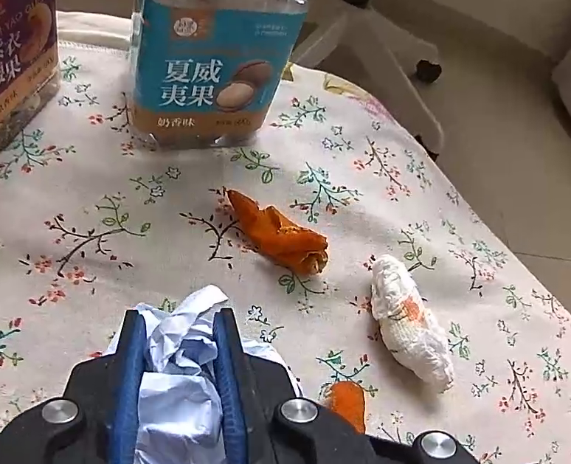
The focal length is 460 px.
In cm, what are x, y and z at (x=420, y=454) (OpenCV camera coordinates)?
(2.6, 3.9, 7.3)

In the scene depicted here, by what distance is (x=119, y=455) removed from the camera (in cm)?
6.8

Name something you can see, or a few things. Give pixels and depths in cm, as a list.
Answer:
- curled peel [278,235]: 27.0 cm
- tissue wad [411,324]: 26.4 cm
- crumpled light-blue paper ball [182,434]: 8.9 cm

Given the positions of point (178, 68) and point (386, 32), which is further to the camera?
point (386, 32)

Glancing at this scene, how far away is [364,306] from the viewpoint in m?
0.29

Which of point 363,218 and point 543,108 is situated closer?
point 363,218

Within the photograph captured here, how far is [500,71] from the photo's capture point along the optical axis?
1240 millimetres

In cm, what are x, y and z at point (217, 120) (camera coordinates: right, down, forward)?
(-4.3, -7.2, 28.8)

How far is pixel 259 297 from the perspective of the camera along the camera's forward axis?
0.871ft

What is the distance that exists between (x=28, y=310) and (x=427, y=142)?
71.4 cm

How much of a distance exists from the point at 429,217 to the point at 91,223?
26.1 centimetres

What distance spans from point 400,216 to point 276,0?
7.24 inches

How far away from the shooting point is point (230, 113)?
0.29 meters

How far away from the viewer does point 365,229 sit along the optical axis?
0.31 metres

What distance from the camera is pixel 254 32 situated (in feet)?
0.76

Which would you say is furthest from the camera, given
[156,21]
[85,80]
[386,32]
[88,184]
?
[386,32]

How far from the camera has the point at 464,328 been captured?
1.021ft

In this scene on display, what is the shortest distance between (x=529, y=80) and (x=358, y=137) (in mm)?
1281
